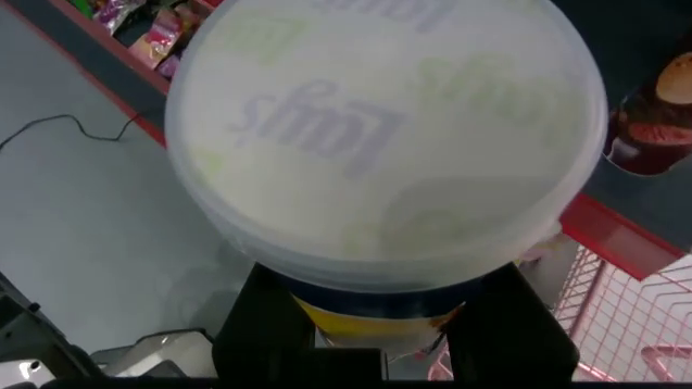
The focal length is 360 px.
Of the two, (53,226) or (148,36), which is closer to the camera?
(148,36)

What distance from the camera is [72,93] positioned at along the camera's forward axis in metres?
1.456

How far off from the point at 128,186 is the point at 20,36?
960 mm

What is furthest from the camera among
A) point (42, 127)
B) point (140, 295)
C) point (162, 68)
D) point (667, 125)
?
point (42, 127)

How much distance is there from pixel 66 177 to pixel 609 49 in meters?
1.627

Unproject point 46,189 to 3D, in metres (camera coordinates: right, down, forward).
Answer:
(-1.108, -0.018, 1.304)

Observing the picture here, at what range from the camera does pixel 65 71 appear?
1.497m

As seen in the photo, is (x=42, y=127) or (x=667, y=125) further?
(x=42, y=127)

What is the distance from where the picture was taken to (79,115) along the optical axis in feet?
4.649

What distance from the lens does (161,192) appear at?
4.205 feet

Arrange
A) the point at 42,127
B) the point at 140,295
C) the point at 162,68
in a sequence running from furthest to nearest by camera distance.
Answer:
1. the point at 42,127
2. the point at 140,295
3. the point at 162,68

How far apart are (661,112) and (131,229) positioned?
1.394 metres

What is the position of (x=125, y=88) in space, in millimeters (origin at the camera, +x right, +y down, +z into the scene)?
(-827, -397, 1325)

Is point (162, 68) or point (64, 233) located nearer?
point (162, 68)

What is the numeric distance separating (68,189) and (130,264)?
405mm

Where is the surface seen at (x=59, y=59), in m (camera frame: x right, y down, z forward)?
(-1.233, -0.582, 1.517)

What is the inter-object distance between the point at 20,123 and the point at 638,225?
6.315 ft

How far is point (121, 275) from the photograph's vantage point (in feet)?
3.875

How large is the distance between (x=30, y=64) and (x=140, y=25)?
966 millimetres

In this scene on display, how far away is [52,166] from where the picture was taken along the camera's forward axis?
52.73 inches

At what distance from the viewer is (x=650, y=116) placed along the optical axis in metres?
0.259

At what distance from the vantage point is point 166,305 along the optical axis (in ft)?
3.738

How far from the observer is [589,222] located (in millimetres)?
292
